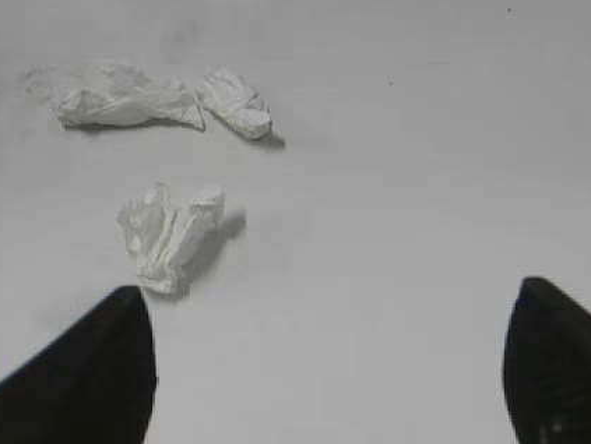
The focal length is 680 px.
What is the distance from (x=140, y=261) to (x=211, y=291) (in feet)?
0.135

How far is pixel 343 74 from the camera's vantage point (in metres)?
0.473

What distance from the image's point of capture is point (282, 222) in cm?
39.3

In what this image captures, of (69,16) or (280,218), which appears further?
(69,16)

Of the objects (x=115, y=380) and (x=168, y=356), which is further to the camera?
(x=168, y=356)

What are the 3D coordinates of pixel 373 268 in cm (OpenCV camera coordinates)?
(4.2, 2.5, 36.9)

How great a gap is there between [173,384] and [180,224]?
0.084 m

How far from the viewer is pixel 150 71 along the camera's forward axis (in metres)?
0.487

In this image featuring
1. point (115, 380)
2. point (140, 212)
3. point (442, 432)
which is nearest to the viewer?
point (115, 380)

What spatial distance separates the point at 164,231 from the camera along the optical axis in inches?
14.59

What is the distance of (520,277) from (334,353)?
4.27 inches

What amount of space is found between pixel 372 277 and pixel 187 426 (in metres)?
0.118

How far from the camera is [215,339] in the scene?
34.8 cm

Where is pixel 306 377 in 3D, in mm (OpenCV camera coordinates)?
(6, 74, 331)

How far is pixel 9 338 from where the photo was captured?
355 mm

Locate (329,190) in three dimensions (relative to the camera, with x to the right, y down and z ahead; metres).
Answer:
(0.020, -0.019, 0.407)

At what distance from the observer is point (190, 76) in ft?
1.581

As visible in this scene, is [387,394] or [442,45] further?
[442,45]

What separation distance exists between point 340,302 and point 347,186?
0.081 meters

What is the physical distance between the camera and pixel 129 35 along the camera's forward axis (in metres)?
0.514

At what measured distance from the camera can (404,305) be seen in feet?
1.158

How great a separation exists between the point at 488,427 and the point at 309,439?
8.1 cm

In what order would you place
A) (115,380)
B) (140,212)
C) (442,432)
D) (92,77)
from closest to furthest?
1. (115,380)
2. (442,432)
3. (140,212)
4. (92,77)
